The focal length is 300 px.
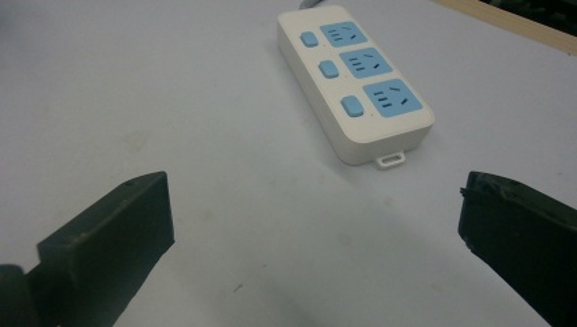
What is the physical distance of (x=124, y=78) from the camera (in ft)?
0.867

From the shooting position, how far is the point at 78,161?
212 millimetres

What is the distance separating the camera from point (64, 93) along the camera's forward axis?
0.823 feet

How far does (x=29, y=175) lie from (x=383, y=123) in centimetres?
24.9

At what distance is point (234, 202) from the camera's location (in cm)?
19.9

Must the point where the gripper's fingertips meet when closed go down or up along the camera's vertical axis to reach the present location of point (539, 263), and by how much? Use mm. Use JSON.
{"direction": "down", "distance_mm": 17}

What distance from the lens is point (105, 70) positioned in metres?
0.270

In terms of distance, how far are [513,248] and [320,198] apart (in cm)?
13.4

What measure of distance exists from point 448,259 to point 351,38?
190 mm

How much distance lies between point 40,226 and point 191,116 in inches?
4.85

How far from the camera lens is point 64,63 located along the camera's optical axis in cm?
27.4

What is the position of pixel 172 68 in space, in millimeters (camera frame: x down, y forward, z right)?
(-87, 274, -107)

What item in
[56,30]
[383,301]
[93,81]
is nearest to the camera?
[383,301]

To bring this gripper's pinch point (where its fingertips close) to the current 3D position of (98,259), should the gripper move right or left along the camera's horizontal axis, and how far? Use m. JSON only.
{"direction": "left", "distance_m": 0.048}

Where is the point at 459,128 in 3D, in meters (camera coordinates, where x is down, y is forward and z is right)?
(-0.028, 0.243, 0.141)

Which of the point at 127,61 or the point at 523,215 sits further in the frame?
the point at 127,61

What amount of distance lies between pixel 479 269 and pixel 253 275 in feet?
0.448

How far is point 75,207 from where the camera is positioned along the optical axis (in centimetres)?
19.2

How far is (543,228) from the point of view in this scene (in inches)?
2.59

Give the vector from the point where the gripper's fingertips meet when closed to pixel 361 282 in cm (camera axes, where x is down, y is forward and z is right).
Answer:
(6.3, 6.0, 3.4)

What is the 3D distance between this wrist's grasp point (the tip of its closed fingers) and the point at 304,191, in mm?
93

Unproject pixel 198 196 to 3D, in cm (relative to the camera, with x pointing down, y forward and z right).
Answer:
(2.3, 20.0, -6.1)

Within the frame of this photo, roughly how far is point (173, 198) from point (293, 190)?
81mm

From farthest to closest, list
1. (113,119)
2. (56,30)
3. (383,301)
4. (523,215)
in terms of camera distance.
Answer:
(56,30) > (113,119) > (383,301) > (523,215)

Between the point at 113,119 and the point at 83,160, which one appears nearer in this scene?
the point at 83,160

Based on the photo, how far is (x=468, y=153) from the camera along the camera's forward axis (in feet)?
0.750

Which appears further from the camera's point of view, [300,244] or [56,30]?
[56,30]
